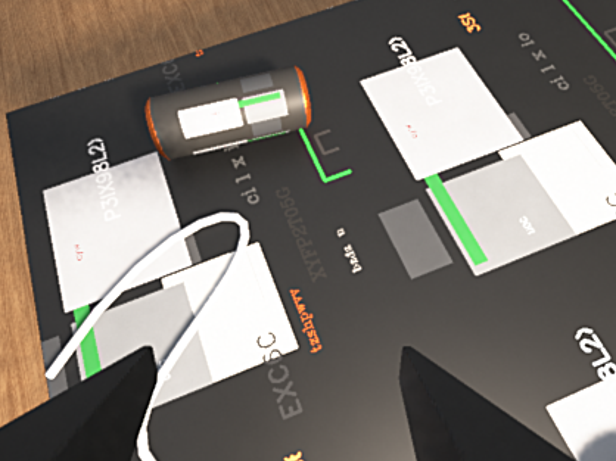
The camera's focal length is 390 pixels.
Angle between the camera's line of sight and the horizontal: 69 degrees
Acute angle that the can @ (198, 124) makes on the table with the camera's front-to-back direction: 75 degrees
